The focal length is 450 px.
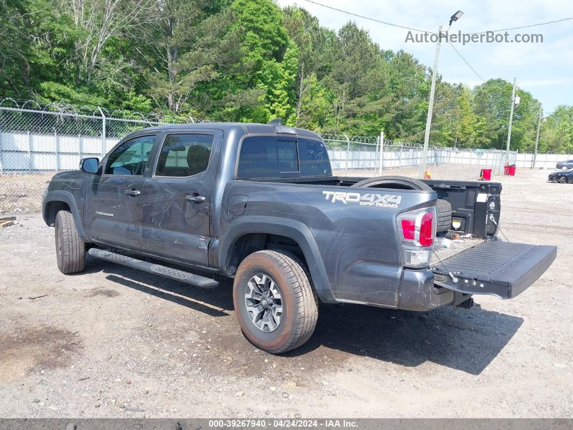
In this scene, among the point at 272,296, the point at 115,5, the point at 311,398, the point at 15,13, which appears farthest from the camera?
the point at 115,5

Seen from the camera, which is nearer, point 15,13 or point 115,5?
point 15,13

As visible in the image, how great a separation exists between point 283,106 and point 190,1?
11.9m

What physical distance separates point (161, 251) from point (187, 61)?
80.1 feet

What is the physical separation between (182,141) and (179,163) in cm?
24

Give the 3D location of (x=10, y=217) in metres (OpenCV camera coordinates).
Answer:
(-6.00, 0.05, 9.80)

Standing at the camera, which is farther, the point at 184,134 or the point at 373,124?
the point at 373,124

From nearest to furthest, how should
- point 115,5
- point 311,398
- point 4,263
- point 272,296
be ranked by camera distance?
point 311,398 → point 272,296 → point 4,263 → point 115,5

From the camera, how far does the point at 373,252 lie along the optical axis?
10.9 ft

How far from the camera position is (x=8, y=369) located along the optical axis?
353cm

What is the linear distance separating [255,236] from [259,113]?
3138cm

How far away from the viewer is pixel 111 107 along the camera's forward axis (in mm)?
25703

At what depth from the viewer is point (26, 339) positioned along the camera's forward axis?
409 cm

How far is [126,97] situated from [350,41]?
27701mm

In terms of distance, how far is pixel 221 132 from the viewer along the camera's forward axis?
443cm

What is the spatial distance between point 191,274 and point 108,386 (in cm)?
143

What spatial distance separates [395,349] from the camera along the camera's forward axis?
4156mm

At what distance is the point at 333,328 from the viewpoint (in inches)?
182

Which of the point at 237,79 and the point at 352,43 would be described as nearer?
the point at 237,79

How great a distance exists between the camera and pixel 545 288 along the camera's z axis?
6043mm

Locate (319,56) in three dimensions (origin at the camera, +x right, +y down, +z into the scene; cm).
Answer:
(311, -1504, 4281)

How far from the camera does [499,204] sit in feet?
15.5

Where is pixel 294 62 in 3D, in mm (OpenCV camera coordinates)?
(644, -12545, 37093)
